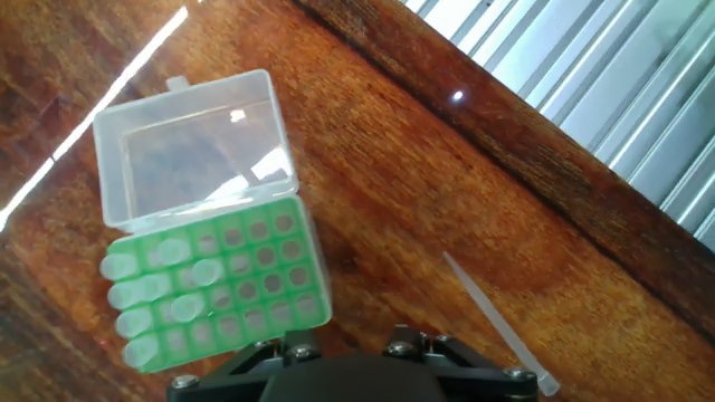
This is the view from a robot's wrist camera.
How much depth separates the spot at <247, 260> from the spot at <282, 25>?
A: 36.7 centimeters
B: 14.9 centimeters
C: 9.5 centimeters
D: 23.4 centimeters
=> B
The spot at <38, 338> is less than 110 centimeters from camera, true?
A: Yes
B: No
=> A
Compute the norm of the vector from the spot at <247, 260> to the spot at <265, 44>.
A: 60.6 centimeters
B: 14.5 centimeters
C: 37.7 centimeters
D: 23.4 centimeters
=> D
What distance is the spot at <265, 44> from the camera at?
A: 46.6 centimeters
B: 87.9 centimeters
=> A
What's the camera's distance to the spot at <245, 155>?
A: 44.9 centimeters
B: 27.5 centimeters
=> A
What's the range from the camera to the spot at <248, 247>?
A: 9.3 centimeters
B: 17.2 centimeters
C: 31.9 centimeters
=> C
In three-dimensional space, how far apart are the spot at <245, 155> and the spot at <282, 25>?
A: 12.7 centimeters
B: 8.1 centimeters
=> A
